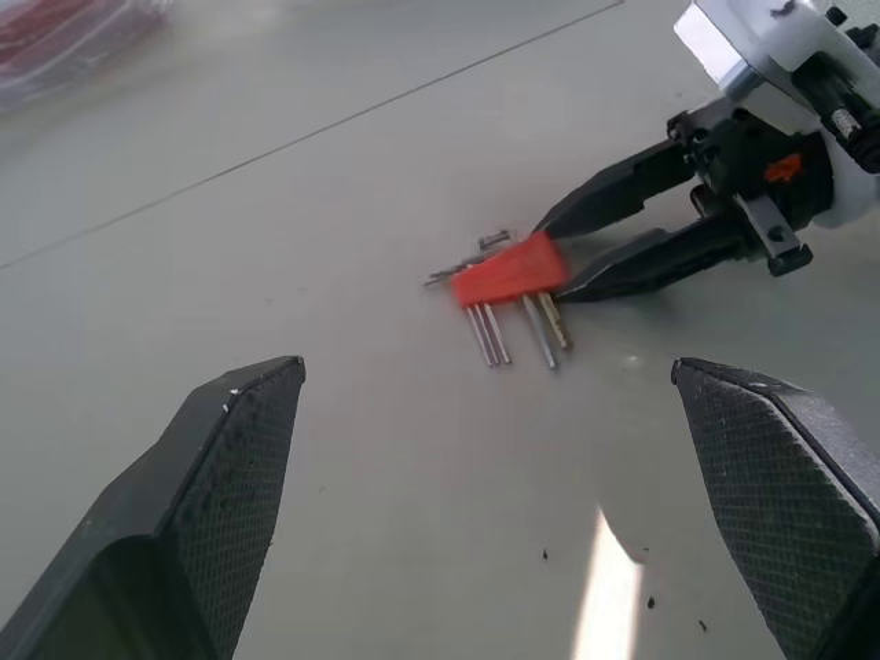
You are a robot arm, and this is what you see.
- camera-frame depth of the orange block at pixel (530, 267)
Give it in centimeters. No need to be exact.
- I'd estimate 24 centimeters.
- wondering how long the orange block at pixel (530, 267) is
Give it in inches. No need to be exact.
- Roughly 2 inches at its longest.
